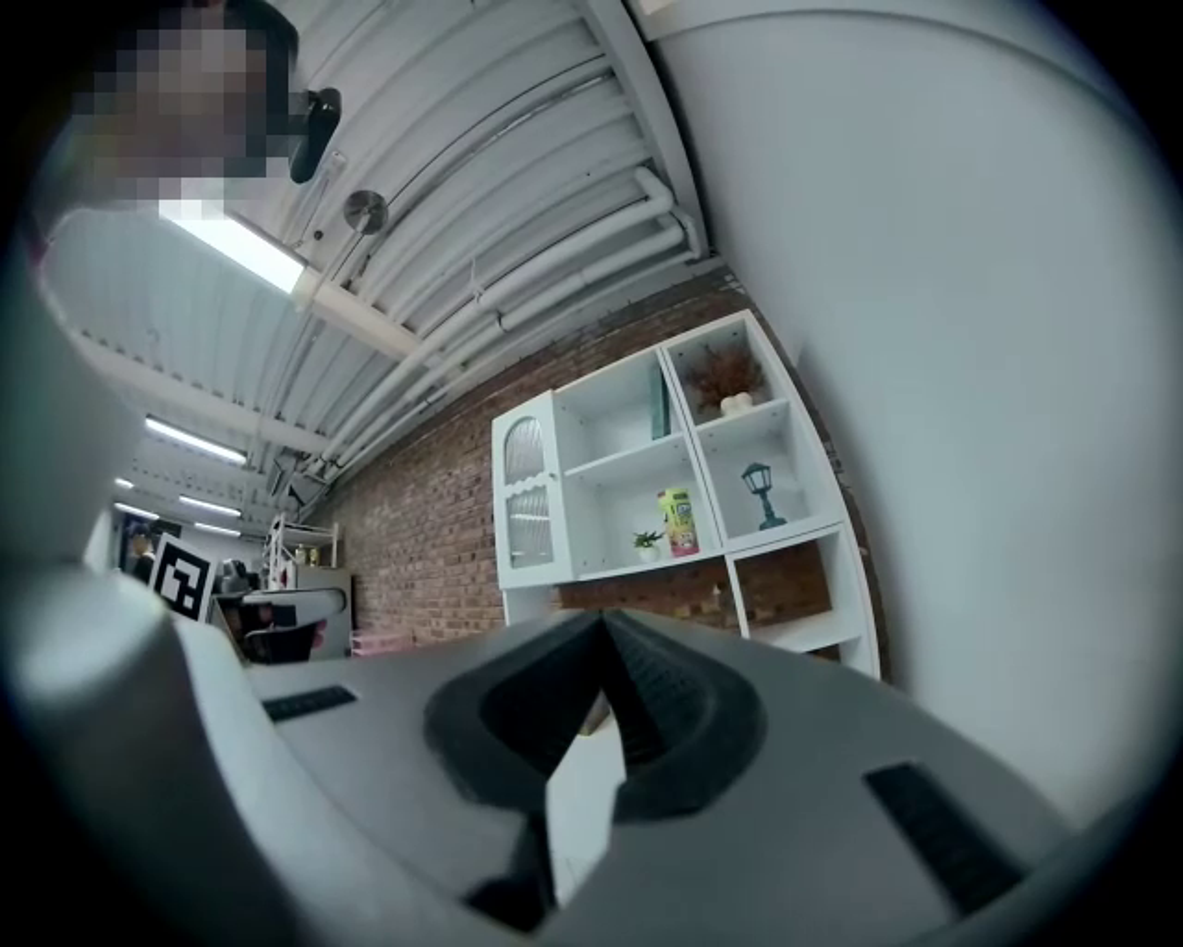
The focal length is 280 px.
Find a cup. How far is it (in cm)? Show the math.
Location: (675, 522)
Endpoints: (672, 488), (685, 555)
Span in the image = √((685 − 672)² + (555 − 488)²) = 68 px
Real span ≈ 17.2 cm
Depth = focal length × real span ÷ span in the image = 280 × 17.2 ÷ 68 = 70.8 cm
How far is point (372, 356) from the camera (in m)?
1.744
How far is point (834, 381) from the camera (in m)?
0.688
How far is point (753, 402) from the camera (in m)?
0.762
